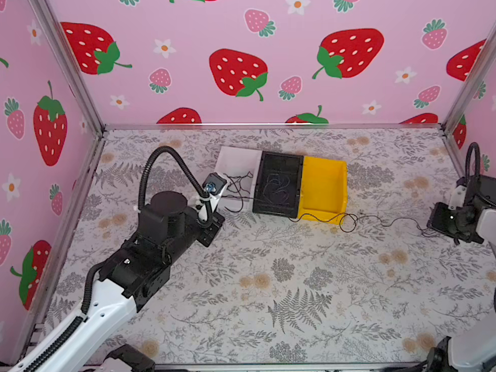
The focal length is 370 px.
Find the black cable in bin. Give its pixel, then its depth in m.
(273, 190), 1.063 m
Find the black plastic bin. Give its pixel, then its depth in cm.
(279, 176), 106.7 cm
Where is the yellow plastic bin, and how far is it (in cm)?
(324, 198), 104.4 cm
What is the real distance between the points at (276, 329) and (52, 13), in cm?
96.2
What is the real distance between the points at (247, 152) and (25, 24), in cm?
64.2
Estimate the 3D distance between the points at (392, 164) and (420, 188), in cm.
10.9
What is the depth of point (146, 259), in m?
0.583
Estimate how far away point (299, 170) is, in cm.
102.6
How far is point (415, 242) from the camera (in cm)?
96.7
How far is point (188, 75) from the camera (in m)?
1.123
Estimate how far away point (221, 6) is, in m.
0.958
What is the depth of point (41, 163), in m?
0.963
